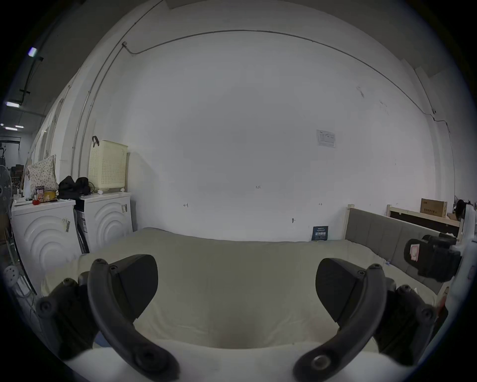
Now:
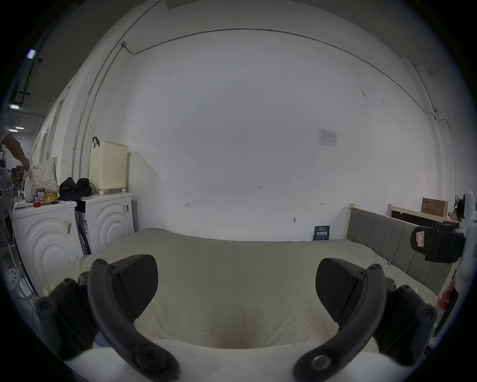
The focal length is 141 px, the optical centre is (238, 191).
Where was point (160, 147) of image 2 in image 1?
[159, 147]
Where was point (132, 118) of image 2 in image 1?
[131, 118]
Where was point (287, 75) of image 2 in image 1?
[286, 77]
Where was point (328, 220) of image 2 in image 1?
[326, 221]
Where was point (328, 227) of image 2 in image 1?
[326, 227]
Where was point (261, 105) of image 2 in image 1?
[260, 106]
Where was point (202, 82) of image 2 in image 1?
[201, 82]
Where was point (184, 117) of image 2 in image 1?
[183, 117]
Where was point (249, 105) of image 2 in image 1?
[248, 105]
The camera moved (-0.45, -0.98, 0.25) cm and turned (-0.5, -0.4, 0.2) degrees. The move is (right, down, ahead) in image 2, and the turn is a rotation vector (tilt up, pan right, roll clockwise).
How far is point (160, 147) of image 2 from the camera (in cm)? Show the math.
In image 1: (159, 147)
Lens distortion: too large to triangulate
Depth by eye ≈ 122.0 cm
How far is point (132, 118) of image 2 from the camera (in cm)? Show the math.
In image 1: (131, 118)
Lens distortion: too large to triangulate
Depth by eye ≈ 121.8 cm
